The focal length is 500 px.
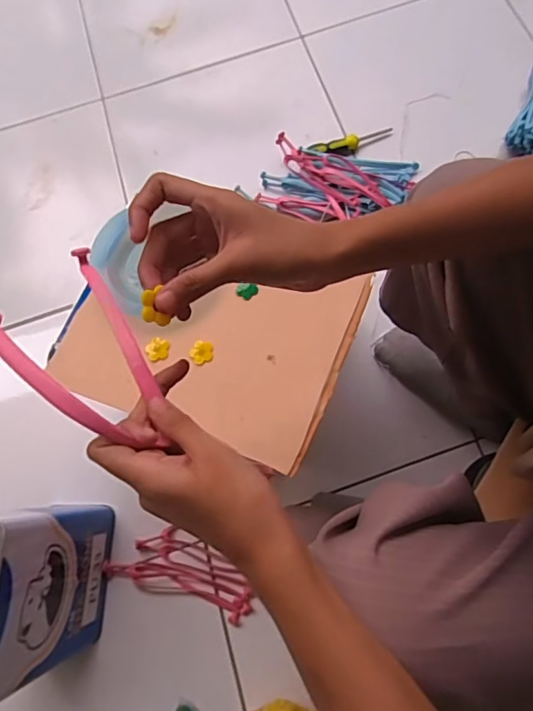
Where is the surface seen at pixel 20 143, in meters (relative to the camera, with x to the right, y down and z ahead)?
(-0.443, -0.390, 0.938)

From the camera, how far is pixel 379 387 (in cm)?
71.9

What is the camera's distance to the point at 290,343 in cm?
51.1

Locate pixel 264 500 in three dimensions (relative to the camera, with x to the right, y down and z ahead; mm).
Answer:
(1, 79, 291)

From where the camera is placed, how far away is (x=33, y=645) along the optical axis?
573 mm

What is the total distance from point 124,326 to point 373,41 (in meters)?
0.852

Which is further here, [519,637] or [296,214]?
[296,214]

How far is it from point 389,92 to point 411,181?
12.03 inches

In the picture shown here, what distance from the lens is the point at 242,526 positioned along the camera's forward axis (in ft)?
0.946

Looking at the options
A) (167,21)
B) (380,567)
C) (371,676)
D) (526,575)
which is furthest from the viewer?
(167,21)

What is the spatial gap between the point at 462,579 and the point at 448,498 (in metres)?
0.071

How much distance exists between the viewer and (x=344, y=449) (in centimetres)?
71.9

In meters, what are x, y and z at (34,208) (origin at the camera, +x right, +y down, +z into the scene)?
(-0.392, -0.256, 0.889)

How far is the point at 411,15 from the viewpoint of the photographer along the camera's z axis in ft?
2.788

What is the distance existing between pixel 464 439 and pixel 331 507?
8.03 inches

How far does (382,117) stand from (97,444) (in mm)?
926

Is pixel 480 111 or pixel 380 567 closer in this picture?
pixel 380 567

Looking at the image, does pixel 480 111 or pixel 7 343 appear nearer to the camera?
pixel 7 343

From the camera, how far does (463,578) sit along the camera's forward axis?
32.7 cm

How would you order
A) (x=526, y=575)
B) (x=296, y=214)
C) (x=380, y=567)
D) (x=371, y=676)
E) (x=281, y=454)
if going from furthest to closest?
(x=296, y=214)
(x=281, y=454)
(x=526, y=575)
(x=380, y=567)
(x=371, y=676)

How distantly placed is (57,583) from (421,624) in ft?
1.502

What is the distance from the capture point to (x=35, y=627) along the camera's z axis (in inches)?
22.78

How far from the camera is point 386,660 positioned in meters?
0.283
